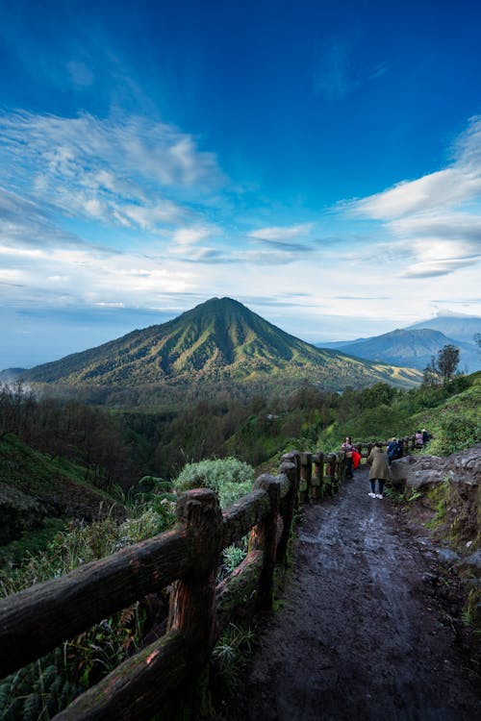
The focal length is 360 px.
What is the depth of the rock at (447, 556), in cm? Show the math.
Edge pixels: (437, 554), (458, 556)
Real size ≈ 35.2 cm
Size in pixels = √((458 - 437)² + (556 - 554)²) = 21 px
Depth = focal length · real size / size in pixels = 360 · 35.2 / 21 = 603.4 cm
